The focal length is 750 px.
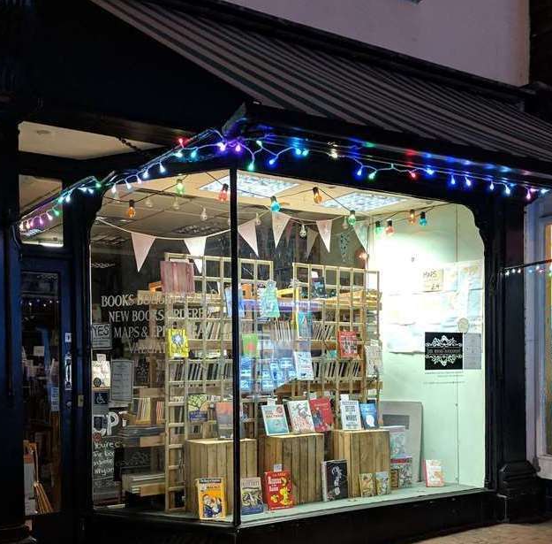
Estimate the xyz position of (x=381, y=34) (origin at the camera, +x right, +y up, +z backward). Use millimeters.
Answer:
(1041, 2326, -7329)

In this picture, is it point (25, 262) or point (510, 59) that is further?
point (510, 59)

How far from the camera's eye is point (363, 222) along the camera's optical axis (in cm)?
775

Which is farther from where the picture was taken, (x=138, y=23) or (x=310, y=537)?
(x=310, y=537)

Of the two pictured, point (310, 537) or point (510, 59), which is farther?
point (510, 59)

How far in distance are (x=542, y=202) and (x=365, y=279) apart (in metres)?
2.20

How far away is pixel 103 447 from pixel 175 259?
1.79 meters

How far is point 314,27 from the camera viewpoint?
6759 mm

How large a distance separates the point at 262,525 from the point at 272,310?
1.93 meters

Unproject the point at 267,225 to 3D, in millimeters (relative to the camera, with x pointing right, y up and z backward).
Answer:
(-81, 431, -6878)

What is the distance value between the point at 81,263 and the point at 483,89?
4577mm

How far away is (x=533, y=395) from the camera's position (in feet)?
26.6

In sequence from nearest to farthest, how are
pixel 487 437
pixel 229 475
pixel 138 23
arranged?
1. pixel 138 23
2. pixel 229 475
3. pixel 487 437

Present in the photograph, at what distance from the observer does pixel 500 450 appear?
7.80 m

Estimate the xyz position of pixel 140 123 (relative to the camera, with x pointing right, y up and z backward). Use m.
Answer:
(-1.06, 1.16, -5.85)

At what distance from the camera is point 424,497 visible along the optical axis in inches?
288

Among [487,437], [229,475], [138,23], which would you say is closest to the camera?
[138,23]

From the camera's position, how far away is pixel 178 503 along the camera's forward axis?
6.44m

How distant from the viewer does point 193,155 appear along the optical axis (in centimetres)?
636

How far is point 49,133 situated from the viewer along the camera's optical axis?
609cm

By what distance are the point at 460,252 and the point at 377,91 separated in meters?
2.75

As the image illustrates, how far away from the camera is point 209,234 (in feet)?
21.5

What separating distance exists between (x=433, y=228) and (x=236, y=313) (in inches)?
112
